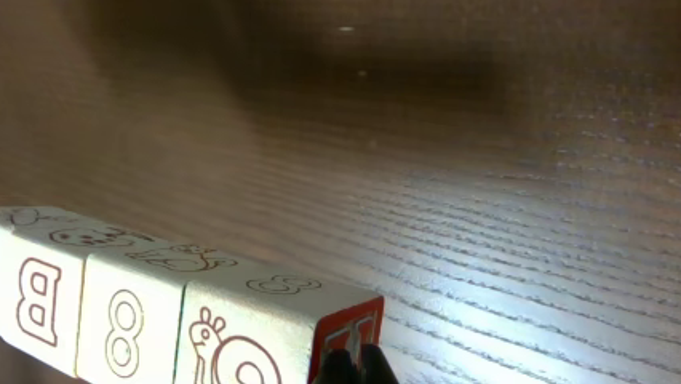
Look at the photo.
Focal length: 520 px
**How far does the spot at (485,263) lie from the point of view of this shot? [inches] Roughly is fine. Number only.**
7

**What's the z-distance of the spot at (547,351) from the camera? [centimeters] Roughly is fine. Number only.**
18

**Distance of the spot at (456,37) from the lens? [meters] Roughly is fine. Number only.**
0.18

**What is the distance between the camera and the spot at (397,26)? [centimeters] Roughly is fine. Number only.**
19

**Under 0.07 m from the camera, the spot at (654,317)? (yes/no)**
No

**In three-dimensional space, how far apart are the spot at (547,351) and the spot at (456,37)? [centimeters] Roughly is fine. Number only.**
11

